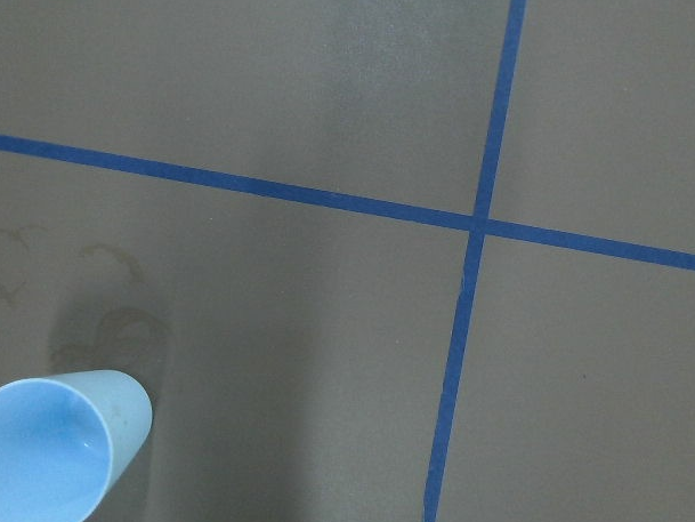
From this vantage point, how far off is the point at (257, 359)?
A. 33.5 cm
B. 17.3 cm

A. 33.5 cm

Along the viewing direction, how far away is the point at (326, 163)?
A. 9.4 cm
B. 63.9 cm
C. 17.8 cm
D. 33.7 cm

D. 33.7 cm

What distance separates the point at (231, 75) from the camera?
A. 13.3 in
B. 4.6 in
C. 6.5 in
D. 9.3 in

A. 13.3 in

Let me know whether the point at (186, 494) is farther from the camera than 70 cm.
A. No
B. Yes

A. No

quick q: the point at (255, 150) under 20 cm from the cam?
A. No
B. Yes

A. No

